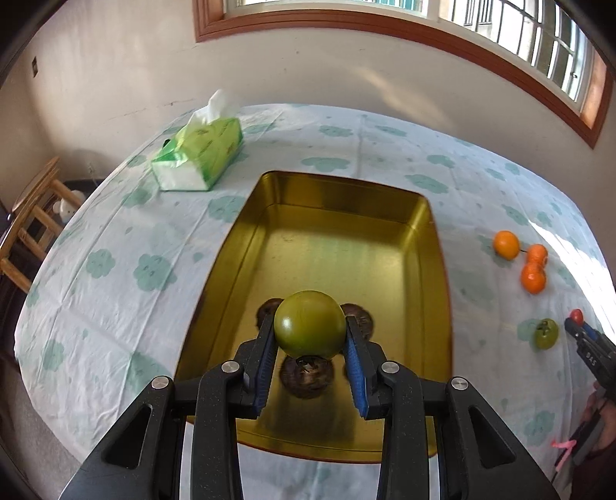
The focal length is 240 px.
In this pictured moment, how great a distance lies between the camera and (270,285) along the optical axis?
0.21 m

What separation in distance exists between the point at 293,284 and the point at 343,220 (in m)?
0.10

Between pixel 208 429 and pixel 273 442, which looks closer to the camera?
pixel 208 429

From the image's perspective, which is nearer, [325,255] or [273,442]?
[273,442]

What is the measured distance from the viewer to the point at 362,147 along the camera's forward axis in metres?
0.36

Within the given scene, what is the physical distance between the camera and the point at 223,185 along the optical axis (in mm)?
296

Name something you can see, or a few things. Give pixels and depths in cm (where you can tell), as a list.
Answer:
- green tomato [310, 324]: 9.8 cm
- gold toffee tin [435, 269]: 18.2 cm
- wooden stool [35, 215]
- green tissue pack [200, 156]: 25.9 cm

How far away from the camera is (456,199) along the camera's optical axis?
29.6 cm

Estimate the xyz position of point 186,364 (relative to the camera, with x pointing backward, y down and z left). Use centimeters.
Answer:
(-13.1, 6.8, 8.1)

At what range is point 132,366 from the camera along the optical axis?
0.16m

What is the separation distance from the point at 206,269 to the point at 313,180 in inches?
5.51

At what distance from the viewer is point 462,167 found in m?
0.35

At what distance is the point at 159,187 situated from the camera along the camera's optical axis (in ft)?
0.98

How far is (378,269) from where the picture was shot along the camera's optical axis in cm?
22.4

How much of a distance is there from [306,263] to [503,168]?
53.6 centimetres

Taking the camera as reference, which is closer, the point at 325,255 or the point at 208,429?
the point at 208,429

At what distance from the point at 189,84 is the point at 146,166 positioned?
0.59 metres

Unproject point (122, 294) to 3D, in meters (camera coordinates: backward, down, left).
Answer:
(-0.199, 0.037, 0.205)
